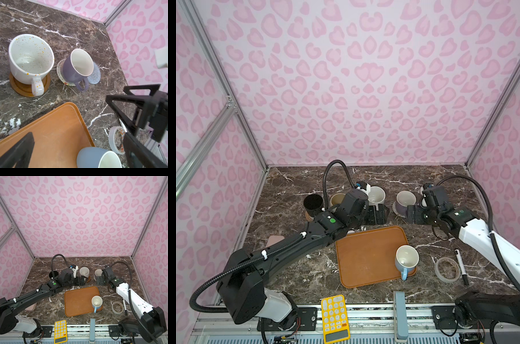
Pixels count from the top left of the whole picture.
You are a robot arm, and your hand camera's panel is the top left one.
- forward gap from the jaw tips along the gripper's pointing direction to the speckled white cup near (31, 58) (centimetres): 22.4
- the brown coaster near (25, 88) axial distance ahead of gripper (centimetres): 16.8
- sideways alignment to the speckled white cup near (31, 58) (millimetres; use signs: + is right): -135
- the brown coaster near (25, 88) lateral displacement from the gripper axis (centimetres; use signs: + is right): -14.2
